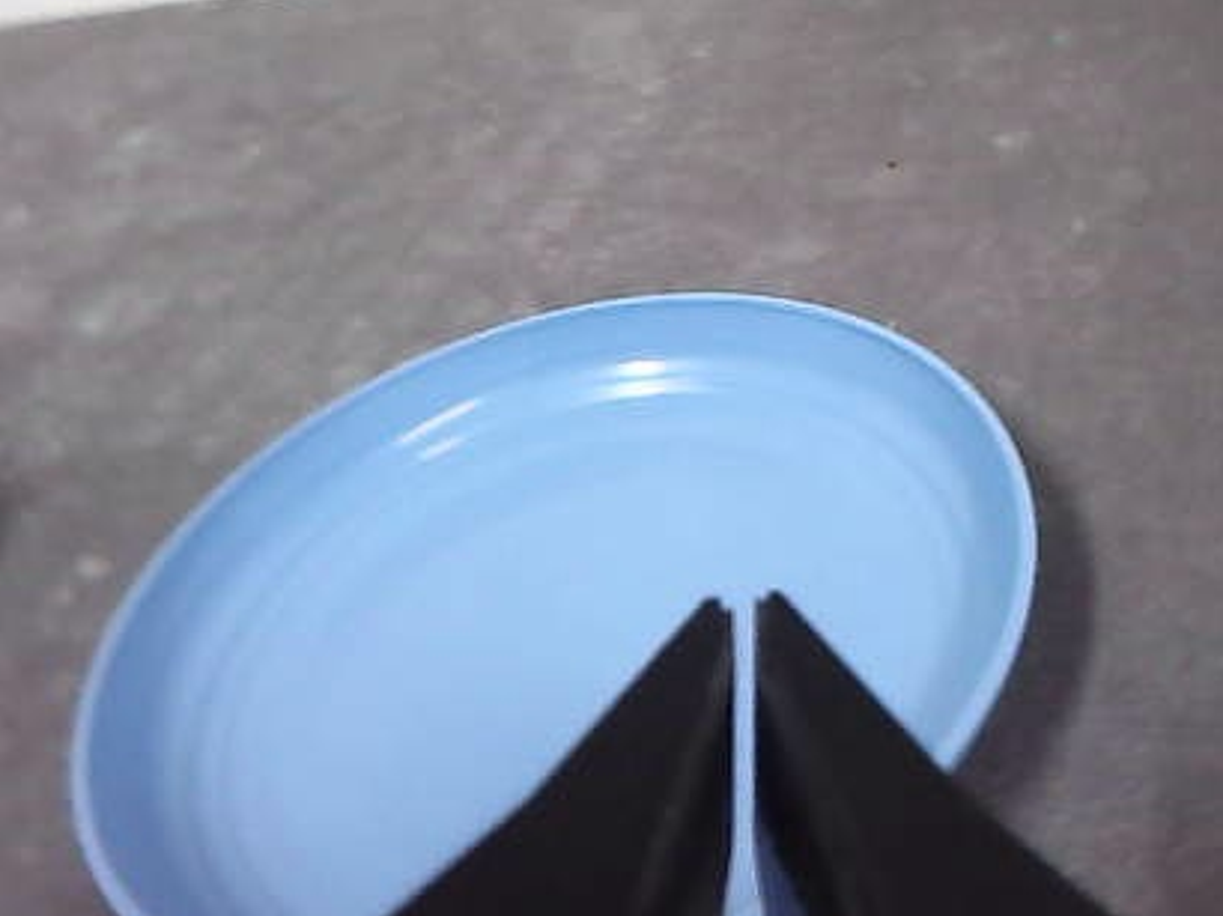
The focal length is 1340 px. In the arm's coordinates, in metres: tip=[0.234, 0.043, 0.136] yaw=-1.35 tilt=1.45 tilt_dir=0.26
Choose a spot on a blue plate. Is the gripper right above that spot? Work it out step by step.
Blue plate: pixel (445, 625)
Going straight down, the gripper lands: below the picture
Offset right in the picture ≈ -0.097 m
Offset up in the picture ≈ 0.142 m
Picture right, in the arm's axes = (cos(yaw), sin(yaw)) = (cos(-1.35), sin(-1.35)) = (0.219, -0.976)
Picture up, in the arm's axes = (-sin(yaw), cos(yaw)) = (0.976, 0.219)
Move = offset right * picture right + offset up * picture up = -0.097 * (0.219, -0.976) + 0.142 * (0.976, 0.219) = (0.117, 0.126) m
New position = tip + move = (0.234, 0.043) + (0.117, 0.126) = (0.351, 0.169) m
Distance to move = sqrt(0.117^2 + 0.126^2) = 0.172 m
Lined up (within 0.02 m)? 0.172 >= 0.02, so no
